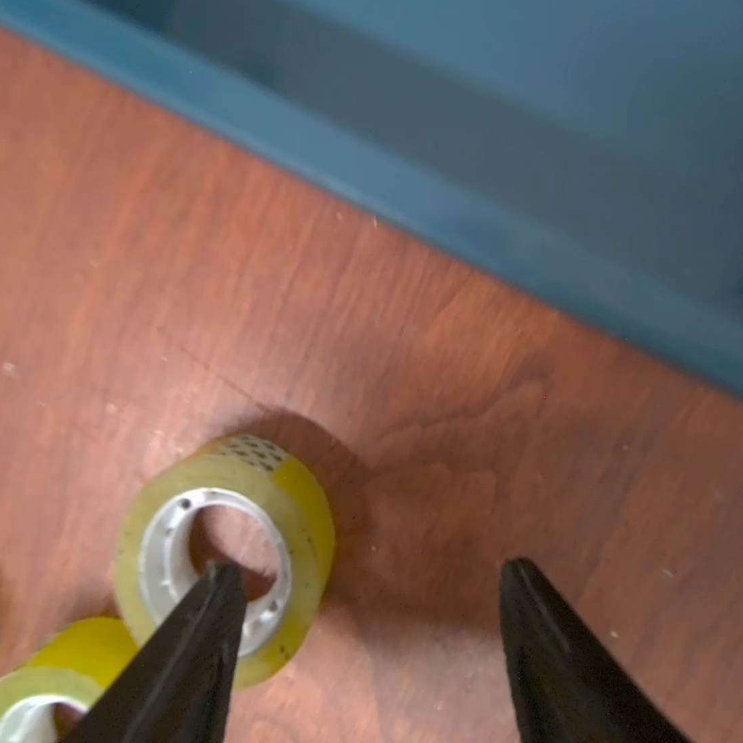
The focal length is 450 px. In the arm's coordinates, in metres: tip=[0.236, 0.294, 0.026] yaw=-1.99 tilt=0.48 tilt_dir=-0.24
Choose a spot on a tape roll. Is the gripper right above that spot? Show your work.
Tape roll: pixel (308, 528)
Going straight down, the gripper lands at: (389, 553)
Offset right in the picture ≈ -0.017 m
Offset up in the picture ≈ 0.011 m
Picture right, in the arm's axes = (cos(yaw), sin(yaw)) = (cos(-1.99), sin(-1.99)) = (-0.407, -0.913)
Picture up, in the arm's axes = (-sin(yaw), cos(yaw)) = (0.913, -0.407)
Move = offset right · picture right + offset up · picture up = -0.017 · (-0.407, -0.913) + 0.011 · (0.913, -0.407) = (0.017, 0.011) m
New position = tip + move = (0.236, 0.294) + (0.017, 0.011) = (0.253, 0.305) m
Distance to move = √(0.017² + 0.011²) = 0.02025 m
Lined up (within 0.02 m)? 0.02025 ≥ 0.02, so no
